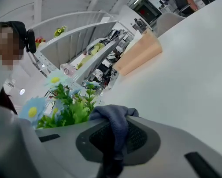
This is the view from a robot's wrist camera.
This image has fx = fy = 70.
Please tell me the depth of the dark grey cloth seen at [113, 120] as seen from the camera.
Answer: The dark grey cloth seen at [113, 120] sits 88 mm from the camera.
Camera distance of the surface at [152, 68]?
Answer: Along the camera's viewing axis, the surface at [152, 68] is 176 mm out.
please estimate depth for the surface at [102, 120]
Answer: The depth at the surface at [102, 120] is 92 mm.
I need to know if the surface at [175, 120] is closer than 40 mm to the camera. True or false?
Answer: false
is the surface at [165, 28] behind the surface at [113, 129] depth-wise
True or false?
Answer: true
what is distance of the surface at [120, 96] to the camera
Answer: The surface at [120, 96] has a depth from the camera of 261 mm.
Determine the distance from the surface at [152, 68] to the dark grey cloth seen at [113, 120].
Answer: The vector from the surface at [152, 68] to the dark grey cloth seen at [113, 120] has a length of 186 mm.
